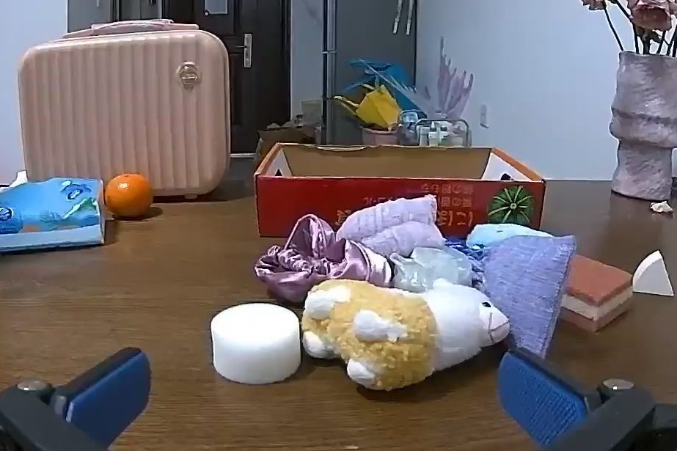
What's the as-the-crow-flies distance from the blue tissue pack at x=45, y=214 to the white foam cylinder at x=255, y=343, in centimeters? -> Close to 35.0 cm.
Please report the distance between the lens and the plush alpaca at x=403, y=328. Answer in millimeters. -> Its depth is about 317 mm.
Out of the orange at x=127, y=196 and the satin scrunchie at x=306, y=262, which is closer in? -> Going with the satin scrunchie.
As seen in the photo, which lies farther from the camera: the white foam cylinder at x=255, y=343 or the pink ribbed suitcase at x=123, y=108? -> The pink ribbed suitcase is the more distant one.
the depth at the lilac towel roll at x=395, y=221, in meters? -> Maybe 0.454 m.
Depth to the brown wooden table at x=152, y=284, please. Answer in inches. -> Approximately 19.4 in.
